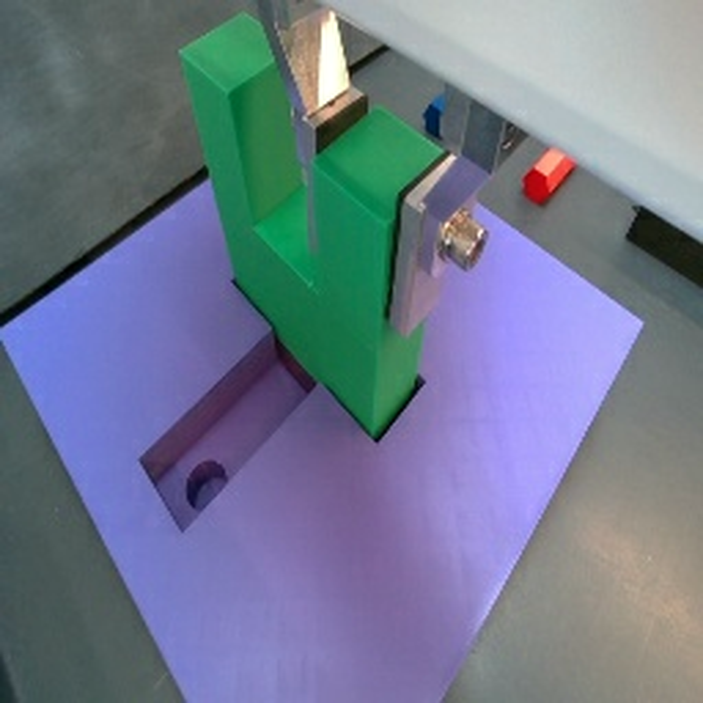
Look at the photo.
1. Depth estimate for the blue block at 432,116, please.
Roughly 373mm.
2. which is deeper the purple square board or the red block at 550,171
My answer is the red block.
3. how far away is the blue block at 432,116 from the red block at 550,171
~107mm
